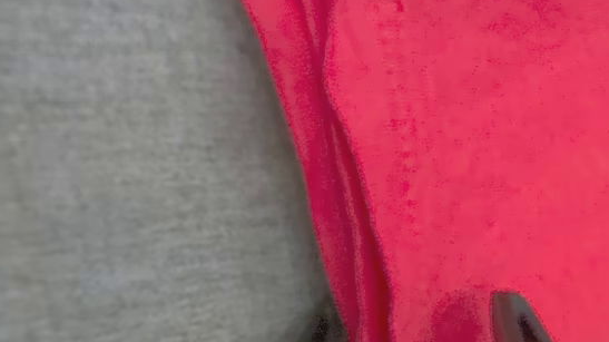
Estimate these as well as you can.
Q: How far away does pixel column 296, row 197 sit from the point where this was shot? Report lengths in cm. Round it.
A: 10 centimetres
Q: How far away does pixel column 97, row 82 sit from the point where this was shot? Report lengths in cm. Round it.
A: 10 centimetres
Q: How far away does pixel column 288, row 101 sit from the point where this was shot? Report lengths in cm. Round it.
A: 10 centimetres
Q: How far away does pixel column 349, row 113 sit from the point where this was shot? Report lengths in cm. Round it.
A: 10 centimetres
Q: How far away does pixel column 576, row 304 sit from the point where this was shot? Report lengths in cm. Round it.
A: 11 centimetres
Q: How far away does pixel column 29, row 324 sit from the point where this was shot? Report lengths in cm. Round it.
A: 9 centimetres
